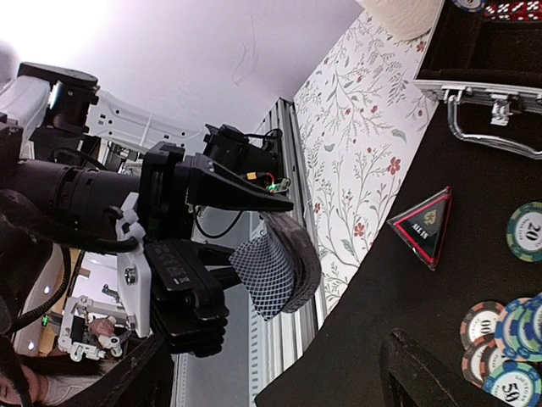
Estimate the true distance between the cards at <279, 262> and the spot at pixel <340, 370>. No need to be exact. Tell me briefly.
Roughly 16cm in a straight line.
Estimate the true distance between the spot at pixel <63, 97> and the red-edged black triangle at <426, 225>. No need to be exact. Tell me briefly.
Roughly 46cm in a straight line.
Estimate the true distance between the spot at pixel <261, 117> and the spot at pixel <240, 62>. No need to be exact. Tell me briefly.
Roughly 16cm in a straight line.
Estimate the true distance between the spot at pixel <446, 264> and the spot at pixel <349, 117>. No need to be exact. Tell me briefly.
Roughly 26cm in a straight line.
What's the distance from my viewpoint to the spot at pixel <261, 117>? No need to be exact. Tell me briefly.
The spot at pixel <261, 117> sits about 72cm away.
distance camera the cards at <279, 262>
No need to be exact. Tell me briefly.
The cards at <279, 262> sits about 16cm away.
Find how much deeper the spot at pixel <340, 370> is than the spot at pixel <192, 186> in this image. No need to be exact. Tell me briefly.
Estimated 9cm.
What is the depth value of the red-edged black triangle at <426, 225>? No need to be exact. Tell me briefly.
The camera is 22cm from the red-edged black triangle at <426, 225>.
